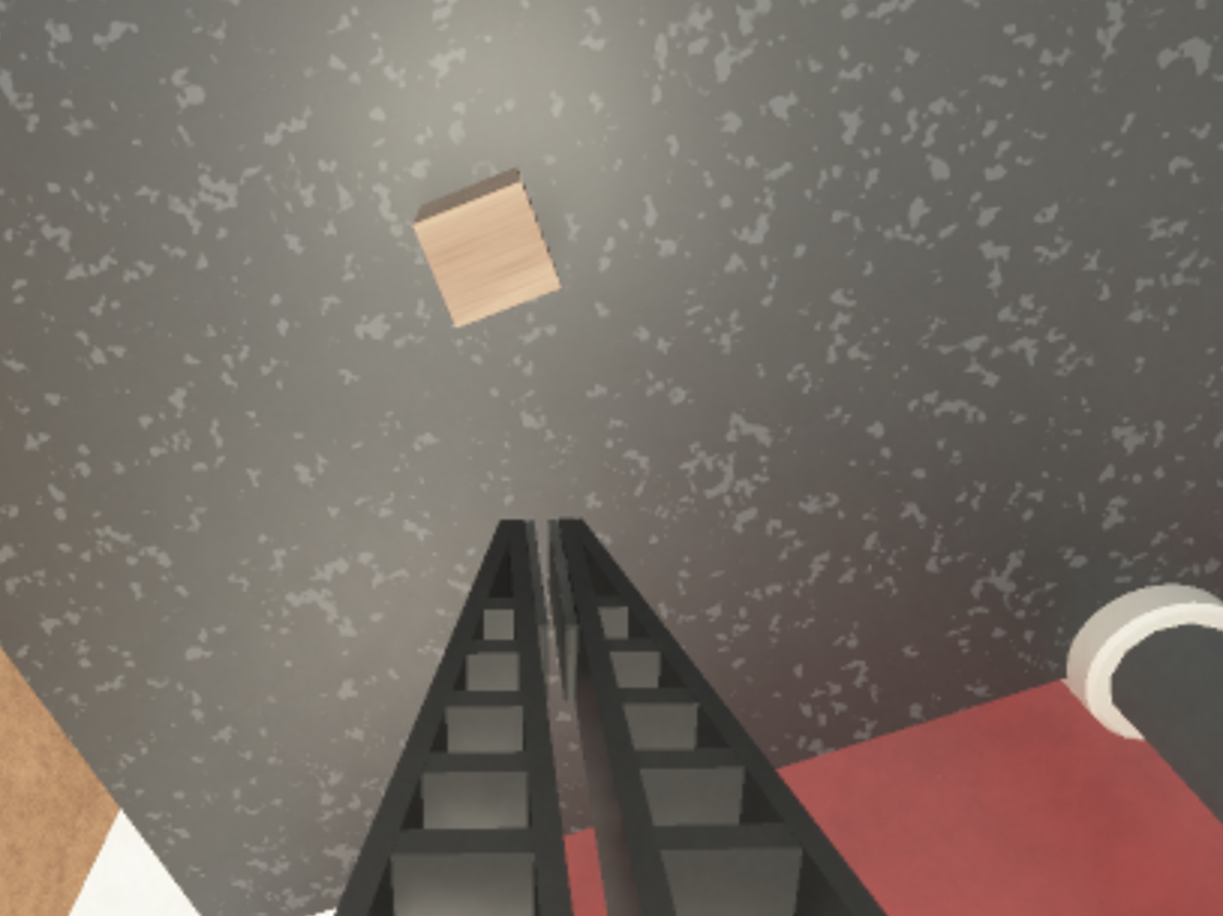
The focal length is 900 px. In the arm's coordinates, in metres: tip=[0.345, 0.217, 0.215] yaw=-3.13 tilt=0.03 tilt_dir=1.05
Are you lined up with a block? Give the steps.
Block: at (485, 247)
Spot straight below the gripper: (511, 263)
Offset right in the picture ≈ -0.011 m
Offset up in the picture ≈ 0.006 m
Picture right, in the arm's axes = (cos(yaw), sin(yaw)) = (cos(-3.13), sin(-3.13)) = (-1.000, -0.012)
Picture up, in the arm's axes = (-sin(yaw), cos(yaw)) = (0.012, -1.000)
Move = offset right × picture right + offset up × picture up = -0.011 × (-1.000, -0.012) + 0.006 × (0.012, -1.000) = (0.011, -0.006) m
New position = tip + move = (0.345, 0.217) + (0.011, -0.006) = (0.356, 0.211) m
Distance to move = √(0.011² + (-0.006)²) = 0.013 m
Lined up (within 0.02 m)? 0.013 < 0.02, so yes
